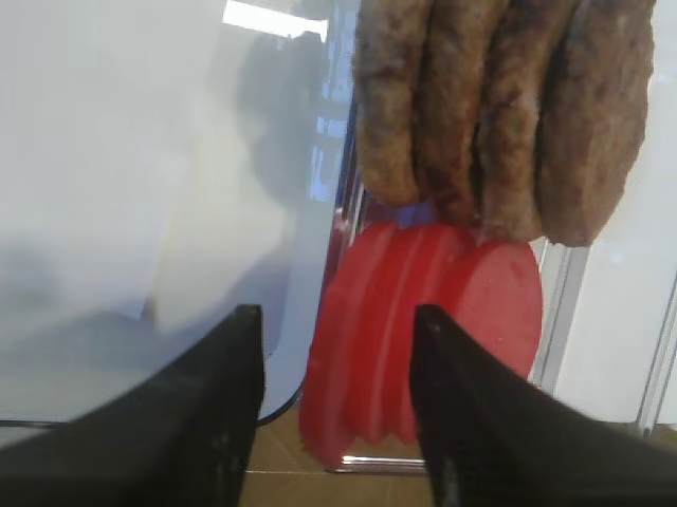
Determine the left-right offset of the red slices near (396, 290) from the fingertips. (Unit: cm) Answer in a sentence.
In the left-right direction, the red slices near (396, 290) are displaced from the claw by 1.7 centimeters to the right.
Along the gripper's forward direction, how far do the fingertips have left to the red slices near (396, 290)? (Unit: cm) Answer in a sentence.
Along the gripper's pointing direction, the red slices near (396, 290) lie ahead of the fingertips by 3.5 centimeters.
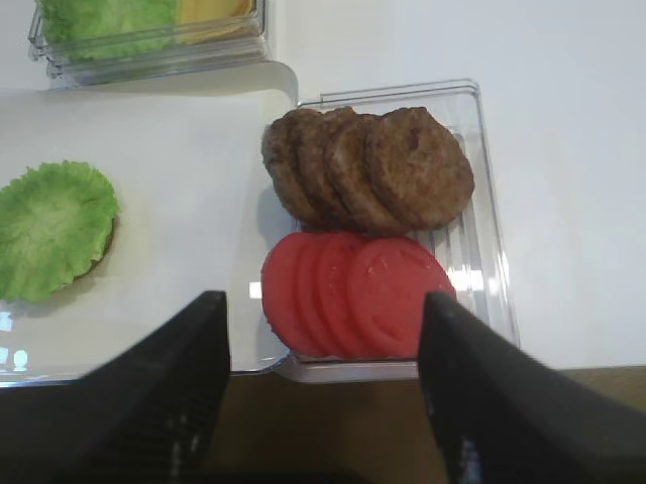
Determine the left-right offset of the tomato slices near (353, 293) from the fingertips. (Unit: cm) Answer in a sentence.
In the left-right direction, the tomato slices near (353, 293) are displaced from the claw by 1.9 centimeters to the right.
Along the gripper's forward direction, how far do the fingertips have left to the tomato slices near (353, 293)? (Unit: cm) Answer in a sentence.
Along the gripper's pointing direction, the tomato slices near (353, 293) lie ahead of the fingertips by 16.2 centimeters.
